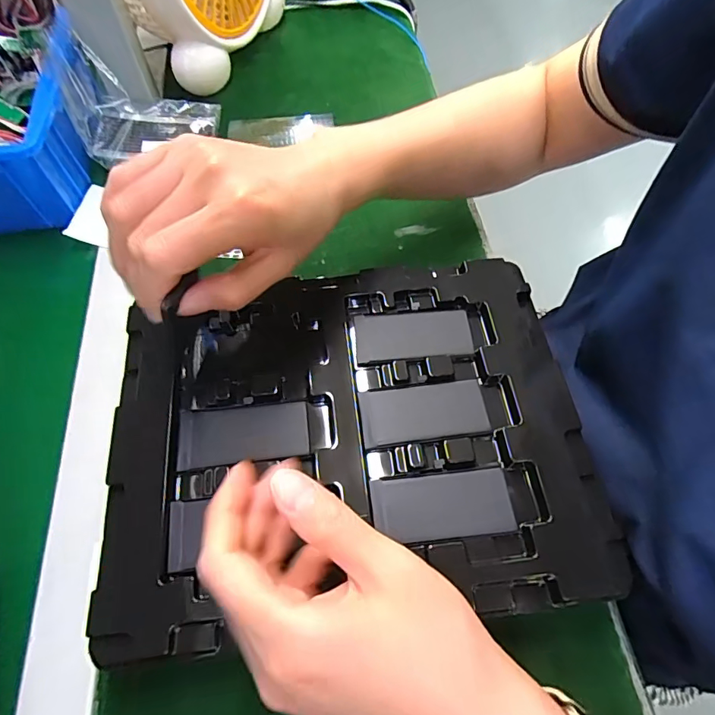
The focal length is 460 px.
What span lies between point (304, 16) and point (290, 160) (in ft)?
1.510

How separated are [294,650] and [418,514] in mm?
116

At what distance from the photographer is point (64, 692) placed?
25.0 cm

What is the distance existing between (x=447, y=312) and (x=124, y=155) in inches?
13.77

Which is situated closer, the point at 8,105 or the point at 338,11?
the point at 8,105

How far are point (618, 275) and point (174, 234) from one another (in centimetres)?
27.3

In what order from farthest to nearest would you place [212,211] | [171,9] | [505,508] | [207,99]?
1. [207,99]
2. [171,9]
3. [505,508]
4. [212,211]

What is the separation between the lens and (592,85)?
0.300m

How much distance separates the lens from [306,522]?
0.174 metres

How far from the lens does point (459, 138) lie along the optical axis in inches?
12.80

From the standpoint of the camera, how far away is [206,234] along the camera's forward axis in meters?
0.203

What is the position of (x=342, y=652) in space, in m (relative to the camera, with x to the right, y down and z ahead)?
(-0.005, 0.100, 0.155)

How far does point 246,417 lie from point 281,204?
5.07 inches

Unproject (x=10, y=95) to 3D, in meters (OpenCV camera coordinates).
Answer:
(-0.289, -0.218, 0.381)

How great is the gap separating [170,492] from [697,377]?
27.4 centimetres

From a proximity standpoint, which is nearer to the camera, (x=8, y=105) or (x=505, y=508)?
(x=505, y=508)

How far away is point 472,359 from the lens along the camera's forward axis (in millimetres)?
303

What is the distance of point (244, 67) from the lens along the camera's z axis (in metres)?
0.516

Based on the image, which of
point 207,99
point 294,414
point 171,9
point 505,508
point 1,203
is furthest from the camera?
point 207,99

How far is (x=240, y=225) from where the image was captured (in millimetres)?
206

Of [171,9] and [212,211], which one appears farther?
[171,9]

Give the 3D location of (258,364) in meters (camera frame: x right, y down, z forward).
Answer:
(-0.065, 0.005, 0.303)

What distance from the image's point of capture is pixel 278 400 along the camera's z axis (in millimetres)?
286
